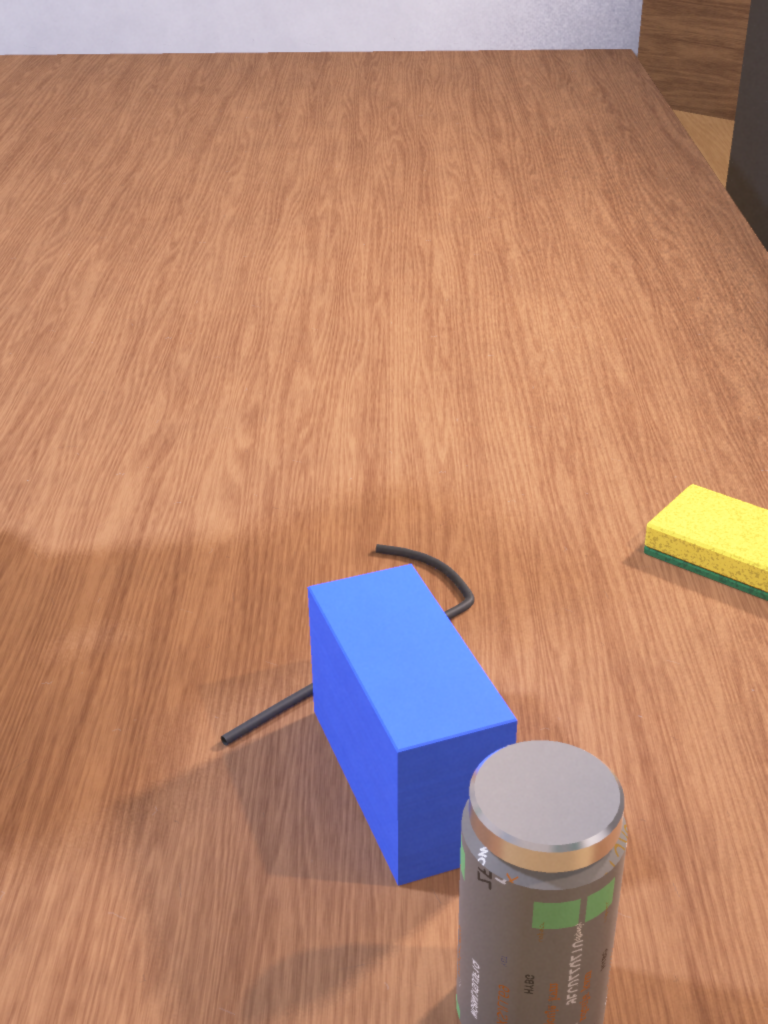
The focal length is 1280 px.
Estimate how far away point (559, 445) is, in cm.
103.4
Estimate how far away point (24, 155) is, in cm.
171.1
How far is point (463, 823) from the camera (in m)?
0.525
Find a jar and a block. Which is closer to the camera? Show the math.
Jar: at (539, 886), depth ≈ 49.7 cm
Block: at (403, 712), depth ≈ 62.5 cm
Depths: 49.7 < 62.5
Closer to the camera: jar
